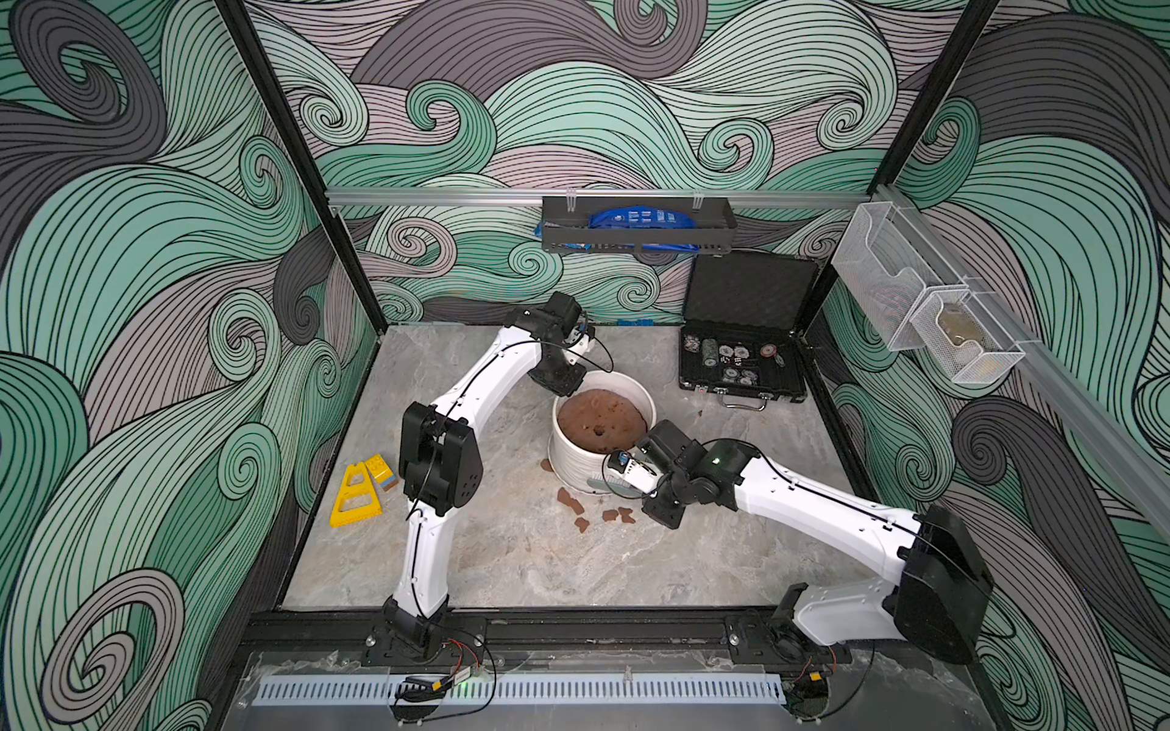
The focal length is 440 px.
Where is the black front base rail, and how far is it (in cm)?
(331, 628), 77.2 cm
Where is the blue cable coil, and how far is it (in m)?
(635, 218), 0.939 m
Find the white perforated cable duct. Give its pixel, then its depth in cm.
(269, 689), 70.3 cm
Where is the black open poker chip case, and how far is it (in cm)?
(743, 307), 115.2 cm
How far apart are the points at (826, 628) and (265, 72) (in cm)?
124.6
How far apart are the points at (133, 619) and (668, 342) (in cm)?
110.4
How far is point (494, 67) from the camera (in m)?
0.803
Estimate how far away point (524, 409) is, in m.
1.053
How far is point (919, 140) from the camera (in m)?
0.860
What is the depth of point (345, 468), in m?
0.941
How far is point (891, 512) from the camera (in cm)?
45.8
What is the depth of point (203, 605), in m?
0.674
